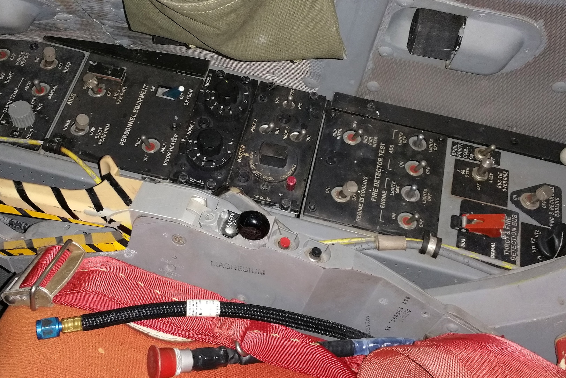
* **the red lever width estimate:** 2.2 centimetres
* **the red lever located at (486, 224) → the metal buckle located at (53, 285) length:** 45.4 centimetres
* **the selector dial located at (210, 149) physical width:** 5.3 centimetres
